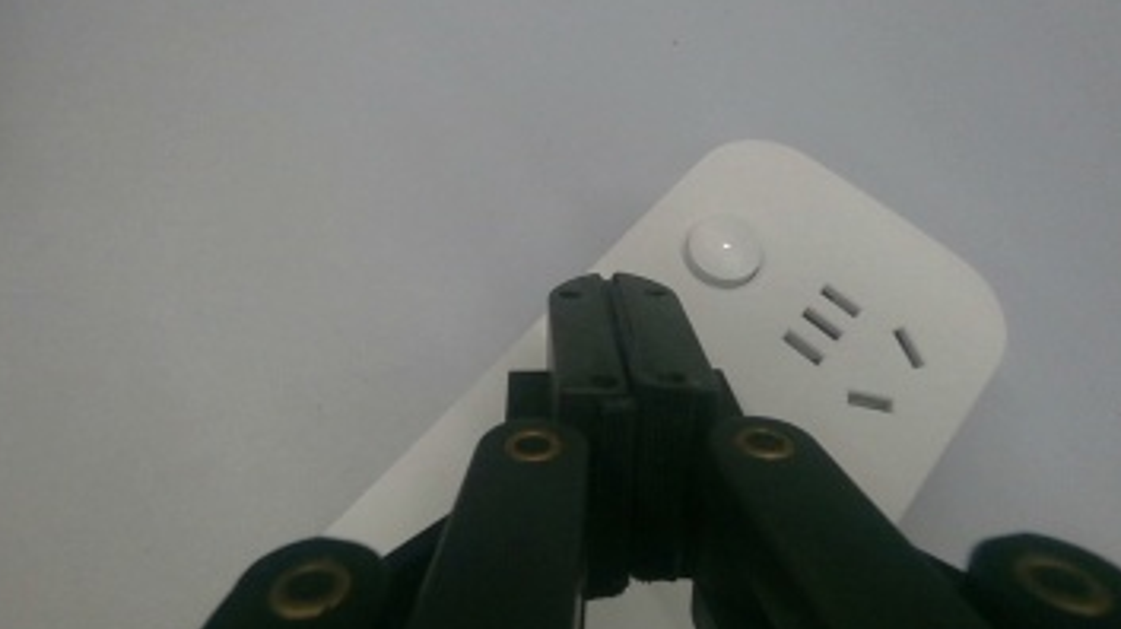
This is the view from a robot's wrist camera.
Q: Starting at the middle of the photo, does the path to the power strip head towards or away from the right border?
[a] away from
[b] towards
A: b
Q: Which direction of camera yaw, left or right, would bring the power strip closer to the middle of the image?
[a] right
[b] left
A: a
